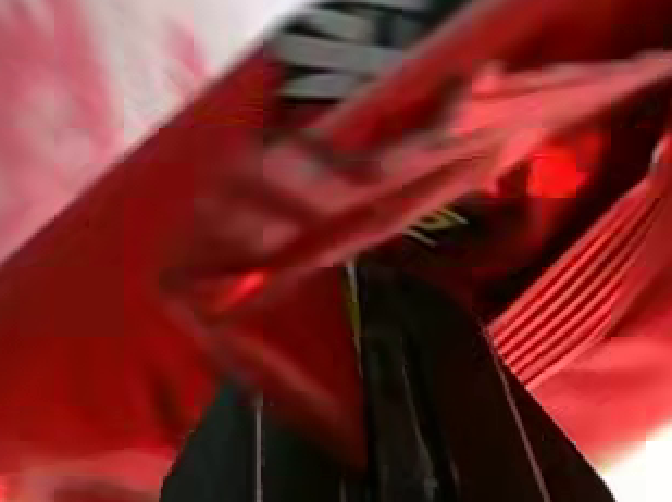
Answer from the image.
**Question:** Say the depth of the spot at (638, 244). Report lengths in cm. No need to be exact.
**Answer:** Close to 9 cm.

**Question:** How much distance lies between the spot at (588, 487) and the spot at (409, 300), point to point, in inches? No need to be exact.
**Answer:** I'd say 1 in.

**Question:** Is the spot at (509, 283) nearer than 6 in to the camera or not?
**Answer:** yes

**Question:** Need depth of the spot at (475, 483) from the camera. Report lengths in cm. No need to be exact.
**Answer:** The depth is 6 cm.

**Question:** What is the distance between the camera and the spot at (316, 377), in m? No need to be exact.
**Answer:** Looks like 0.07 m.

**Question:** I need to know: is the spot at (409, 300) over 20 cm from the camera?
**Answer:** no

